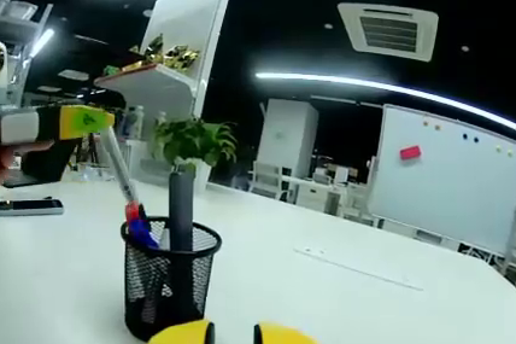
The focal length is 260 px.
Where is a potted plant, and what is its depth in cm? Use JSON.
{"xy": [194, 143], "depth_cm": 94.3}
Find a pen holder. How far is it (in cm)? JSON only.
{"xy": [165, 281], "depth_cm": 18.5}
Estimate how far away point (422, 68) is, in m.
2.374
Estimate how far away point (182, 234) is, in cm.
19.7
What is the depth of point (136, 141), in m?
1.062
